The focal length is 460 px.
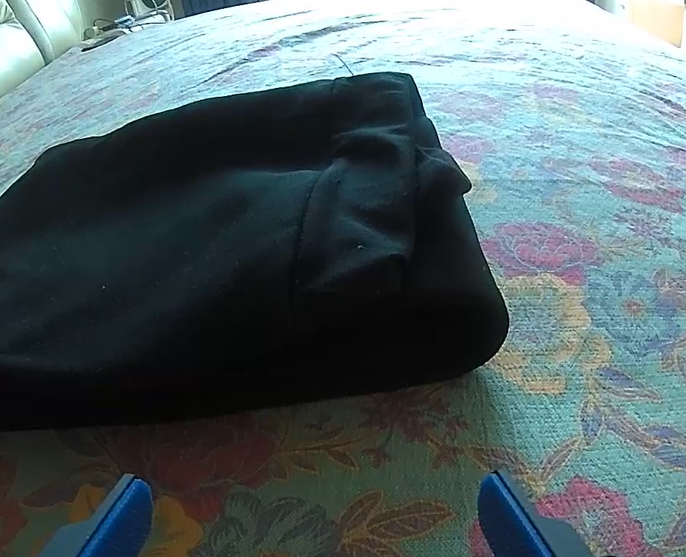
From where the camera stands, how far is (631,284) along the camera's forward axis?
21.2 centimetres

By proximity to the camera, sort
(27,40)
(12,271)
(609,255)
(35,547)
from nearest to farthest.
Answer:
1. (35,547)
2. (12,271)
3. (609,255)
4. (27,40)

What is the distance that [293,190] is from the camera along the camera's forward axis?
18.2 cm

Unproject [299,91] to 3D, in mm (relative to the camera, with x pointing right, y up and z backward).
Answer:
(-23, 107, -242)

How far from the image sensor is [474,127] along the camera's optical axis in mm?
364

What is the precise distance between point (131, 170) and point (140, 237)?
7.7 centimetres

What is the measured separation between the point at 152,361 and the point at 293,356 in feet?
0.17

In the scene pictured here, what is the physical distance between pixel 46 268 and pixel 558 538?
0.23 meters

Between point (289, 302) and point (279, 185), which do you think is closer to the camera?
point (289, 302)

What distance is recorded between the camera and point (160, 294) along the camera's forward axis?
157 mm

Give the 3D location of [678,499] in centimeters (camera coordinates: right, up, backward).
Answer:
(13.2, -7.7, -12.4)

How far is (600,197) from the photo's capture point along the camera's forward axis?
0.28 meters

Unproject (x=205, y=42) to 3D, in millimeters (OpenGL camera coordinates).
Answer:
(-279, 515, -844)

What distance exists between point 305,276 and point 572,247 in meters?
0.17

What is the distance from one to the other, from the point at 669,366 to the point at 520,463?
0.10 m

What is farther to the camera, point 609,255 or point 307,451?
point 609,255

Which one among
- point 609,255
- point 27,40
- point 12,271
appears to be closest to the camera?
point 12,271

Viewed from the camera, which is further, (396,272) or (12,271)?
(12,271)

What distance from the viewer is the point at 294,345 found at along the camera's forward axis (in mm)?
157

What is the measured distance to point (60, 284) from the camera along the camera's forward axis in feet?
0.57

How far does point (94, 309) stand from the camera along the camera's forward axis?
15.7 cm

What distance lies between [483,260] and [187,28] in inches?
52.03

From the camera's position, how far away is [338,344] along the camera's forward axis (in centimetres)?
16.2
